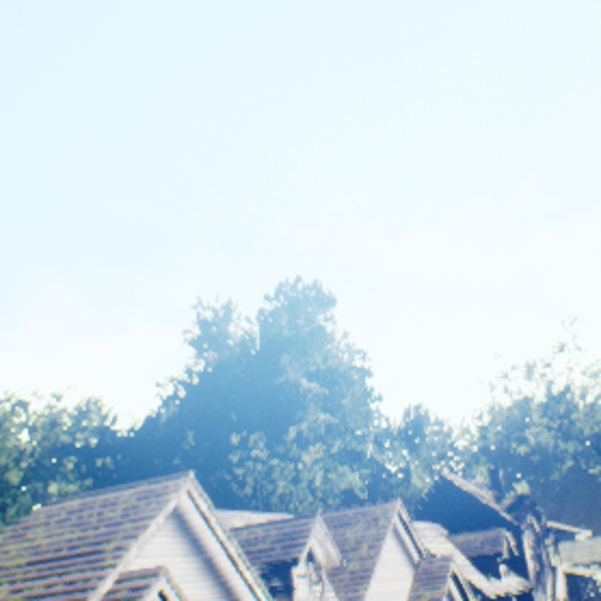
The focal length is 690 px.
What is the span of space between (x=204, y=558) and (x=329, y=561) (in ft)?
25.0

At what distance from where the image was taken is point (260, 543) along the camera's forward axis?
28.0 meters

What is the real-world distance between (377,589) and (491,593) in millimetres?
14344

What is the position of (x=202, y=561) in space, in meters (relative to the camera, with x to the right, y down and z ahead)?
(-2.64, 7.32, 22.56)

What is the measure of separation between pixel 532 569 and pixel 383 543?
2537 cm

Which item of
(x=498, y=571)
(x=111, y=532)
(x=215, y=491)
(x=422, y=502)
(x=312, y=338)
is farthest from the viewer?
(x=312, y=338)

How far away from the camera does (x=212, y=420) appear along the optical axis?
252 feet

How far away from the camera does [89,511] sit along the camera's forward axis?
74.4 feet

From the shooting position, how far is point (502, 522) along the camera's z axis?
52.7m

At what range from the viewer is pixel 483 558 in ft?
155

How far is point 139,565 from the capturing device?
20.4 metres

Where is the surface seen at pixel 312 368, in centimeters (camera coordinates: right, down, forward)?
(198, 724, 8233)

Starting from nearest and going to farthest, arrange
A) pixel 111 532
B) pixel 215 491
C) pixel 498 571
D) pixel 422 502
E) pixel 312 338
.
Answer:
pixel 111 532 → pixel 498 571 → pixel 422 502 → pixel 215 491 → pixel 312 338

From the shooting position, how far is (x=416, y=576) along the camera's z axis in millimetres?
34667

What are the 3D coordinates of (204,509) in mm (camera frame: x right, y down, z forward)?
(-2616, 5892, 22449)

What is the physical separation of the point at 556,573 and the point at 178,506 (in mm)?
44958

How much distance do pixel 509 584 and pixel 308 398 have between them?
30.7 meters

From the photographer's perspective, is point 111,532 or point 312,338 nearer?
point 111,532

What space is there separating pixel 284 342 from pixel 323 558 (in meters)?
50.5

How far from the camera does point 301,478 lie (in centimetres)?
7844

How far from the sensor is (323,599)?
28.1 metres

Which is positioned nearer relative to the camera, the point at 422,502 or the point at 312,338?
the point at 422,502
